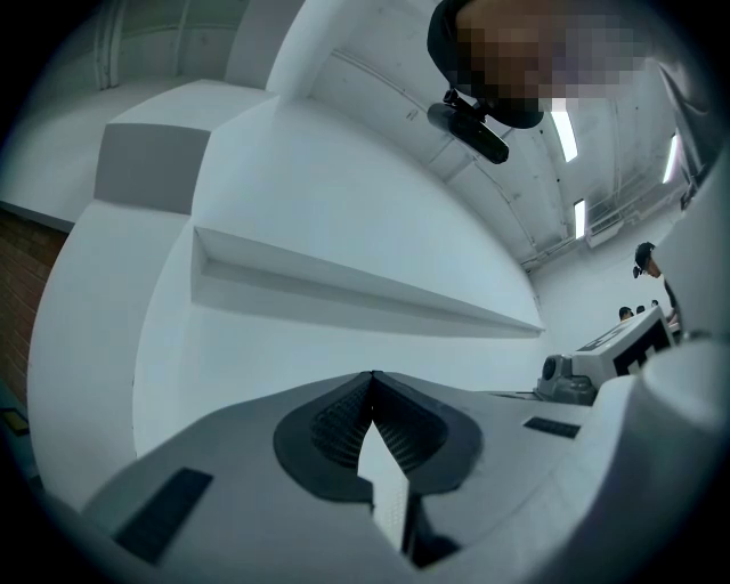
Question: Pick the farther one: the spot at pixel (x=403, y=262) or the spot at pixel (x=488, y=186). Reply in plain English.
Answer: Of the spot at pixel (x=403, y=262) and the spot at pixel (x=488, y=186), the one farther from the camera is the spot at pixel (x=488, y=186).

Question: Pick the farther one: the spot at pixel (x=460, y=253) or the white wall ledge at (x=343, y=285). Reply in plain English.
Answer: Of the spot at pixel (x=460, y=253) and the white wall ledge at (x=343, y=285), the one farther from the camera is the spot at pixel (x=460, y=253).

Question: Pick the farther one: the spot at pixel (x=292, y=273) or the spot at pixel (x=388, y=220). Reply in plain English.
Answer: Of the spot at pixel (x=292, y=273) and the spot at pixel (x=388, y=220), the one farther from the camera is the spot at pixel (x=388, y=220).

